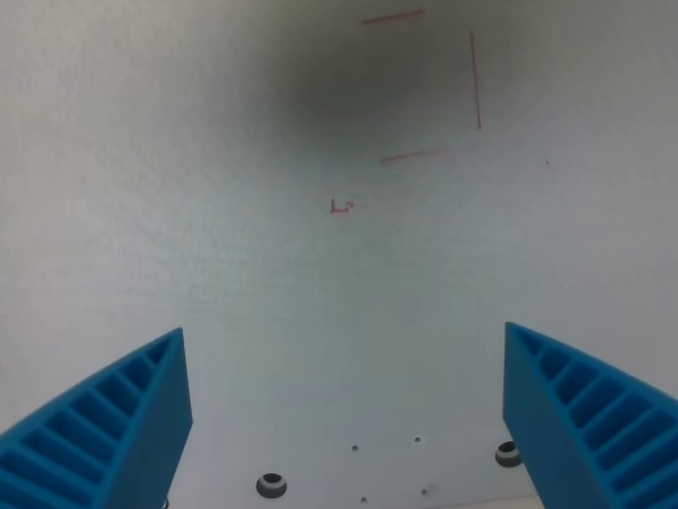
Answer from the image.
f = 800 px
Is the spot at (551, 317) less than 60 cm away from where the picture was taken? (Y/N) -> Y
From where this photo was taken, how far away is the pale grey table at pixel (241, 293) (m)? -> 0.326 m
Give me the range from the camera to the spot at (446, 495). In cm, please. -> 36.7 cm
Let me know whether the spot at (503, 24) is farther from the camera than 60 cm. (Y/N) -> N
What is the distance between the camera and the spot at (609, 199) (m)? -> 0.314 m
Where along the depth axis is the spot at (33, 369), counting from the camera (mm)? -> 336 mm
